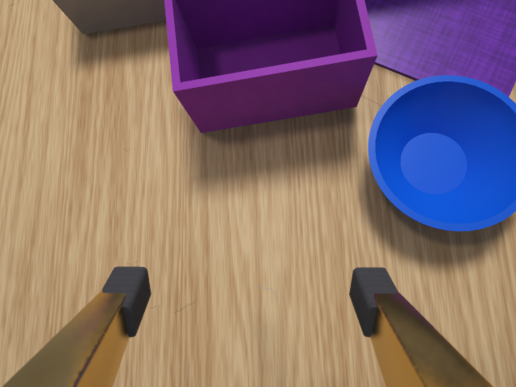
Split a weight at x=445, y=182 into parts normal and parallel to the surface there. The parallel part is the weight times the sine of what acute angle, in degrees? 0°
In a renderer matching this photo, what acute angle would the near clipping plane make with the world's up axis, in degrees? 77°
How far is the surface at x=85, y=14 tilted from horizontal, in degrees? 90°
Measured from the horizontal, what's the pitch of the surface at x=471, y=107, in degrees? 51°
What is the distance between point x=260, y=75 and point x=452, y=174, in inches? 5.1 in
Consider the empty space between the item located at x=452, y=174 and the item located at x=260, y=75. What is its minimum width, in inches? 0.6 in
